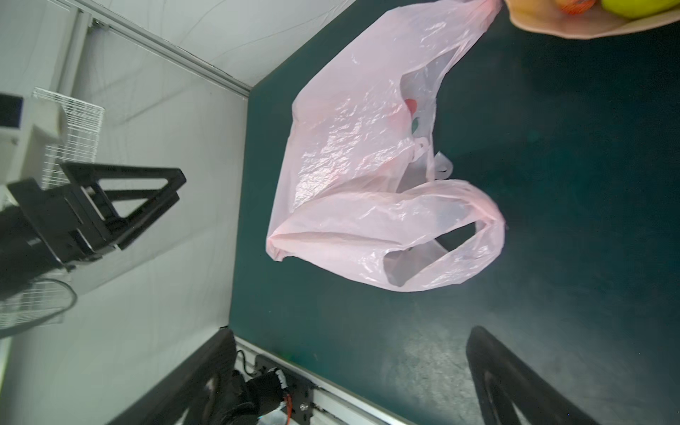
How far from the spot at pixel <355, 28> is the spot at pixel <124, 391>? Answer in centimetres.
92.6 centimetres.
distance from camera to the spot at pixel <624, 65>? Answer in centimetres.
23.6 centimetres.
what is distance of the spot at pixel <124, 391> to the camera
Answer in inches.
21.5 inches.
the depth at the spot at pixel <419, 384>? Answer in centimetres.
31.8 centimetres.
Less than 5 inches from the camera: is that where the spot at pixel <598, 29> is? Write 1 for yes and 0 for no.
0
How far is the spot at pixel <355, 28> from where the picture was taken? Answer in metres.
0.510 metres.
